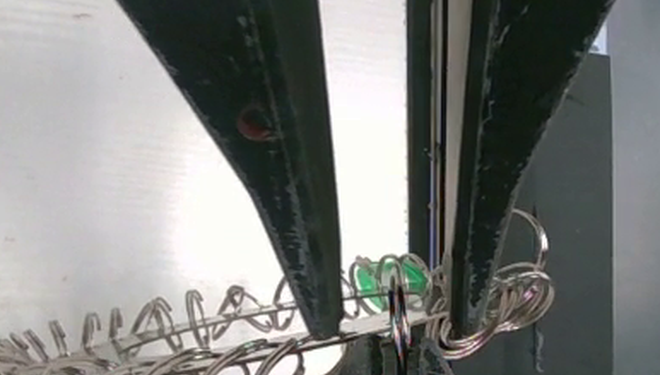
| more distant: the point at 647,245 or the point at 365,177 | The point at 647,245. |
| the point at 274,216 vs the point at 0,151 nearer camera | The point at 274,216. |
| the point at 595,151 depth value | 0.476 metres. |
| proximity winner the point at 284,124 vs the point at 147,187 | The point at 284,124. |
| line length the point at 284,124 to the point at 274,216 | 0.017 metres. |
